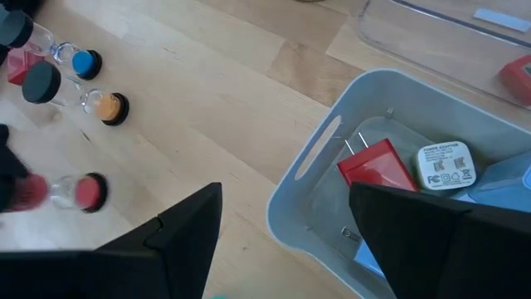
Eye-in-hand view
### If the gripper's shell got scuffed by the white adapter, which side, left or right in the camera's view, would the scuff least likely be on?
Left

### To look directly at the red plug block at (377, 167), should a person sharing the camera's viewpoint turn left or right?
Right

